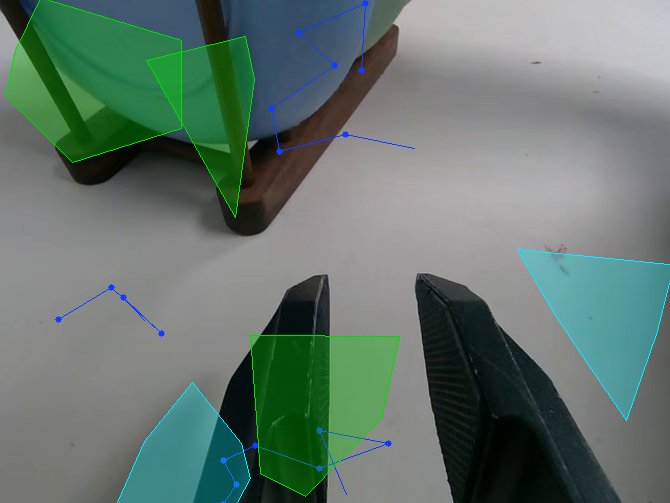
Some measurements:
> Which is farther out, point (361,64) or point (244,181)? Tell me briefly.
Point (361,64) is deeper.
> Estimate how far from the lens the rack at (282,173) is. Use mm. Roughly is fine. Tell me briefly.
The camera is 194 mm from the rack at (282,173).
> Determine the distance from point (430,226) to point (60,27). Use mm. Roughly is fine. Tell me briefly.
It comes to 172 mm.
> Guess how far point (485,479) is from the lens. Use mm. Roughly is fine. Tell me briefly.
The camera is 64 mm from point (485,479).
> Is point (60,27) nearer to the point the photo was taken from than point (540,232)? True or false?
True.
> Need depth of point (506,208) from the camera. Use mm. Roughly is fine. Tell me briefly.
206 mm, roughly.
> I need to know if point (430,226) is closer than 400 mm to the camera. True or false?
True.
